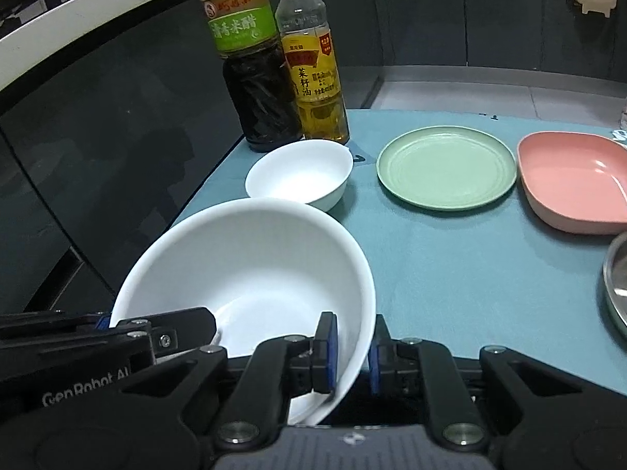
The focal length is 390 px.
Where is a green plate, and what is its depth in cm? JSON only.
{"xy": [446, 168], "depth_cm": 40.2}
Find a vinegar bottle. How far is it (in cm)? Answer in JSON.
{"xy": [249, 57], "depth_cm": 40.6}
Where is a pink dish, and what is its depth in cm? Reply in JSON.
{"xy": [586, 186], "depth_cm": 34.7}
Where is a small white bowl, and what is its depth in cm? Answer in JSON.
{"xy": [300, 176], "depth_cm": 40.6}
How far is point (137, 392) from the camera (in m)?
0.07
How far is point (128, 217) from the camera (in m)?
0.48
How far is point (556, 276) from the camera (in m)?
0.28
